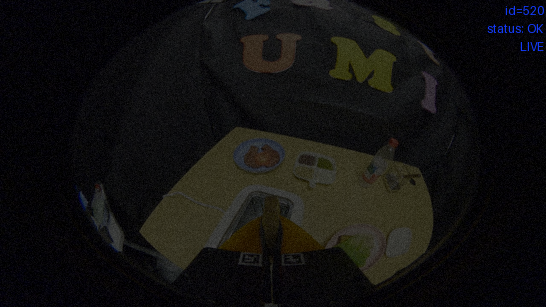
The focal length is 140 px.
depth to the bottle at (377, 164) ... 369mm
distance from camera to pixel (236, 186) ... 431mm
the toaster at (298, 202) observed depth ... 224mm
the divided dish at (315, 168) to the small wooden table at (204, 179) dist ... 409mm
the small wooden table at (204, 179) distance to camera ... 440mm
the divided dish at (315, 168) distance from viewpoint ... 502mm
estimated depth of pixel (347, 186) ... 455mm
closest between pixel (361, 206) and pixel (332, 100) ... pixel (361, 206)
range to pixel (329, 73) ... 523mm
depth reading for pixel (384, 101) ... 509mm
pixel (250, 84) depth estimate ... 646mm
